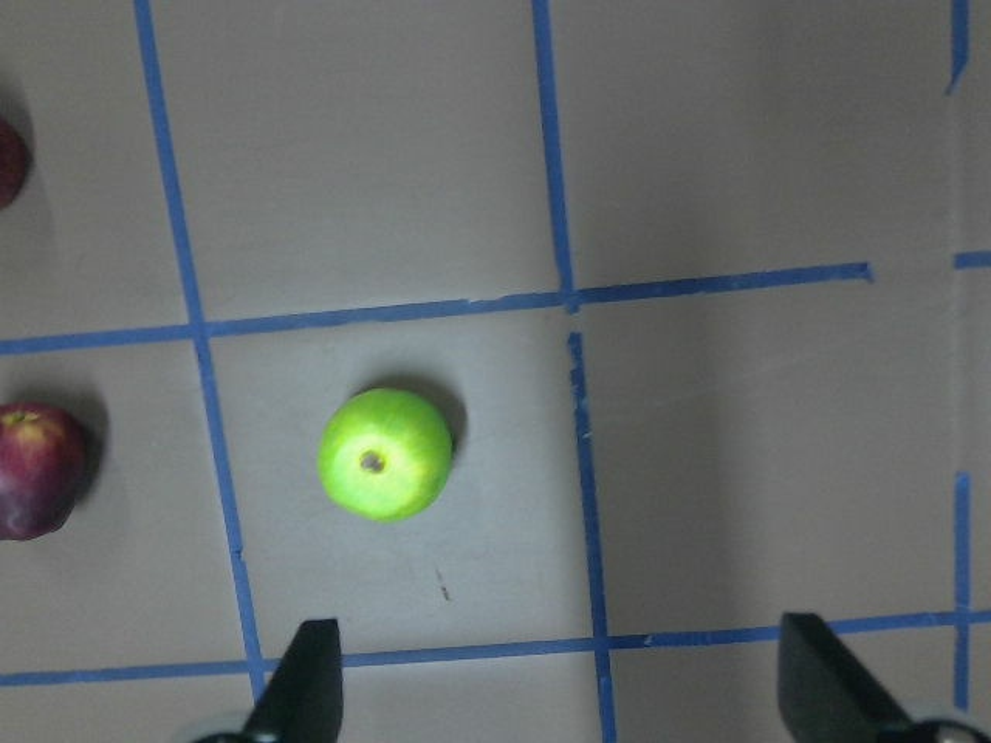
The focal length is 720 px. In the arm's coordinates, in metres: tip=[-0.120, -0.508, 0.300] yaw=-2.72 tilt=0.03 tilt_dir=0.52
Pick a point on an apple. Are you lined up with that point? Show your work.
Apple: pixel (383, 457)
Going straight down, the gripper lands at: (534, 408)
Offset right in the image ≈ -0.087 m
Offset up in the image ≈ -0.016 m
Image right, in the arm's axes = (cos(yaw), sin(yaw)) = (cos(-2.72), sin(-2.72)) = (-0.912, -0.409)
Image up, in the arm's axes = (-sin(yaw), cos(yaw)) = (0.409, -0.912)
Move = offset right × image right + offset up × image up = -0.087 × (-0.912, -0.409) + (-0.016) × (0.409, -0.912) = (0.073, 0.050) m
Goal = tip + move = (-0.120, -0.508) + (0.073, 0.050) = (-0.047, -0.458) m
Distance to move = √(0.073² + 0.050²) = 0.088 m
Lined up (within 0.02 m)? 0.088 ≥ 0.02, so no
